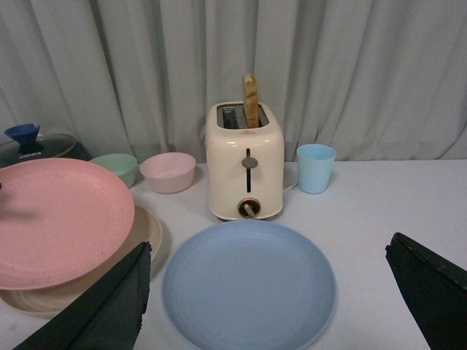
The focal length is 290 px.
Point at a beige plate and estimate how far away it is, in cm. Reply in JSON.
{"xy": [149, 232], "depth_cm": 48.7}
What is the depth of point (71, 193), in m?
0.449
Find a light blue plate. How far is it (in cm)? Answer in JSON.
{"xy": [248, 284], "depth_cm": 39.9}
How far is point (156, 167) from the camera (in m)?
0.660
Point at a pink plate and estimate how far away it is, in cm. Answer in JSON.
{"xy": [58, 219], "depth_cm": 41.8}
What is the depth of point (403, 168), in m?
0.675
